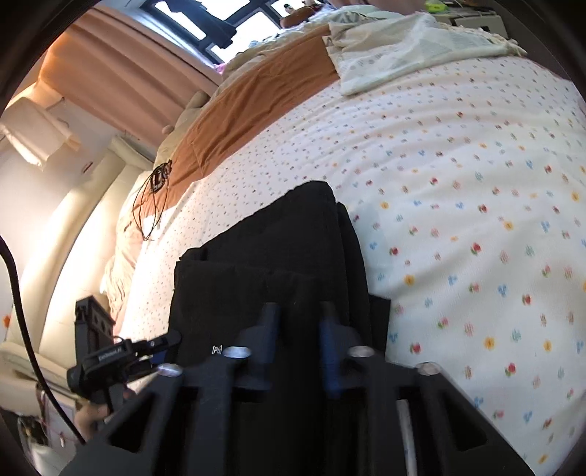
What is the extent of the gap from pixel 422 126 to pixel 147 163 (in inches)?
74.81

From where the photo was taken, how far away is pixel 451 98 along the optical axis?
189 mm

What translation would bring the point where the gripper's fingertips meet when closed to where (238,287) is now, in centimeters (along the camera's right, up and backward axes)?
(-4.5, 0.9, -3.9)

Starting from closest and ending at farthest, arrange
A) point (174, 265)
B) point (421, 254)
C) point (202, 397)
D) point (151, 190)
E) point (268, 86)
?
point (202, 397)
point (421, 254)
point (174, 265)
point (268, 86)
point (151, 190)

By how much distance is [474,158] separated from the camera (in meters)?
0.142

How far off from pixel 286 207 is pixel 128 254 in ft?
3.137

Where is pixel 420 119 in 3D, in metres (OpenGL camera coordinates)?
(0.151, 0.161, -0.211)

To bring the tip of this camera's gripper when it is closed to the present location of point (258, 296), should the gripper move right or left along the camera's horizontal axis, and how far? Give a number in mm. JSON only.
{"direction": "left", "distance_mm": 27}

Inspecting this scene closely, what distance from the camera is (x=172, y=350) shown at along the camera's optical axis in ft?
0.687

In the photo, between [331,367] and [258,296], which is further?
[258,296]

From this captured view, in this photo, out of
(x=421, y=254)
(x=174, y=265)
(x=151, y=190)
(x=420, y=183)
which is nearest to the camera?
(x=421, y=254)

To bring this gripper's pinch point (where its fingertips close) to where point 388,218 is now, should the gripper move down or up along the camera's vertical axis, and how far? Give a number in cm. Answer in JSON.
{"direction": "up", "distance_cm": 6.5}

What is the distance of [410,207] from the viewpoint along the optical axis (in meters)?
0.172

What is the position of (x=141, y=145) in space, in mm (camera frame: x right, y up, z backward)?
(-1257, 860, -1365)

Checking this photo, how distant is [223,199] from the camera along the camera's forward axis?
0.463 m

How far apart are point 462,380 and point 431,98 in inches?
12.64

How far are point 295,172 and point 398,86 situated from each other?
9.31 inches

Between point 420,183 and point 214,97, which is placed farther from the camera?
point 214,97

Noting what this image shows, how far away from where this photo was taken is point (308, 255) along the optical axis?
0.149 meters

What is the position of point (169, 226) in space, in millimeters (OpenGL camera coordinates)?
(-442, 86, -691)

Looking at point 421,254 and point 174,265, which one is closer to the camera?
point 421,254

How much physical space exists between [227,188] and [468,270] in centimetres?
48.5

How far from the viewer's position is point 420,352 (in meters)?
0.116

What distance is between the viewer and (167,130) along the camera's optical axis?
123.0cm

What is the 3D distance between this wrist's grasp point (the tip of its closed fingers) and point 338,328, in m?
0.043

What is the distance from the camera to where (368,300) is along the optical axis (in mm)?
139

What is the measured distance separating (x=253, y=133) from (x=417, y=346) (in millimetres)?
653
